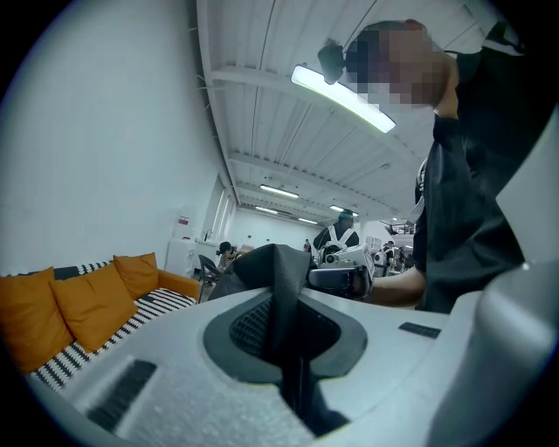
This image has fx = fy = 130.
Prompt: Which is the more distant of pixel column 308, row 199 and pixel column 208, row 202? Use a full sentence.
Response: Comparing pixel column 308, row 199 with pixel column 208, row 202, the object at greater depth is pixel column 308, row 199.

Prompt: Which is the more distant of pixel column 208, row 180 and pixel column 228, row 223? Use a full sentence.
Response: Comparing pixel column 208, row 180 with pixel column 228, row 223, the object at greater depth is pixel column 228, row 223.

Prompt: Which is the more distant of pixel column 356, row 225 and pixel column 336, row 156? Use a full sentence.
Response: Comparing pixel column 356, row 225 with pixel column 336, row 156, the object at greater depth is pixel column 356, row 225.

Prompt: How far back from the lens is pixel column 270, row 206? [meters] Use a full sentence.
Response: The depth of pixel column 270, row 206 is 4.60 m.

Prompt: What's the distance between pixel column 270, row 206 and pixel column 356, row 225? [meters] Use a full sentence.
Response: The direct distance between pixel column 270, row 206 and pixel column 356, row 225 works out to 3.35 m.

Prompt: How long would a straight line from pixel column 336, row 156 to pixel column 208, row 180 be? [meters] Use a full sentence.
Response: Pixel column 336, row 156 and pixel column 208, row 180 are 2.40 m apart.

